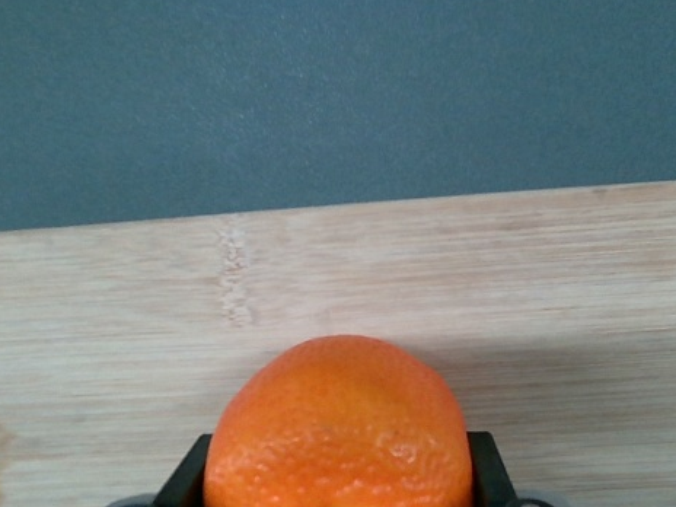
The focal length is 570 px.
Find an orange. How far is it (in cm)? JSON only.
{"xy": [338, 477], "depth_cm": 11.9}
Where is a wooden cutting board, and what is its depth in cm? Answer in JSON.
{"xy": [643, 335], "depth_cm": 16.7}
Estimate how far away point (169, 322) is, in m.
0.176
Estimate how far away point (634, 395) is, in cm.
16.9
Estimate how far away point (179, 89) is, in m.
0.185
